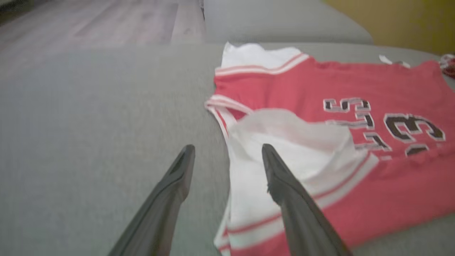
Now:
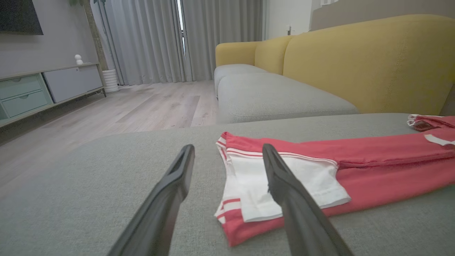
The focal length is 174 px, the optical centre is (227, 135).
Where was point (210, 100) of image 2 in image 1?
[192, 11]
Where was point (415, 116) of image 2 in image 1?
[450, 57]
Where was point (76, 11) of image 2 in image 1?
out of view
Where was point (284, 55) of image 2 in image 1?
out of view
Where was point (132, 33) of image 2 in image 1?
out of view
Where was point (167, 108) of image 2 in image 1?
[137, 20]
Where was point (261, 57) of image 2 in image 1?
out of view
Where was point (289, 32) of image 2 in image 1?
out of view
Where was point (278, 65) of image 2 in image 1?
out of view
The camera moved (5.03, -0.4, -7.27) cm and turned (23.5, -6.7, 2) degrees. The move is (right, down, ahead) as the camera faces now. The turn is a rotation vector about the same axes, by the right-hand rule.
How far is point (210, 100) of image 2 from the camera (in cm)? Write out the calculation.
Match in image 1: (192, 11)
Lens distortion: small
Without the rotation = (192, 11) rotated by (-23.5, 6.7, -2) degrees = (215, 100)
Parallax in x = 215 - 210 = 5 px, too small to triangulate
Depth by eye: about 217.6 cm
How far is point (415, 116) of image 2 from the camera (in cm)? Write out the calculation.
Match in image 1: (450, 57)
Lens distortion: too large to triangulate
Depth by eye: about 38.1 cm
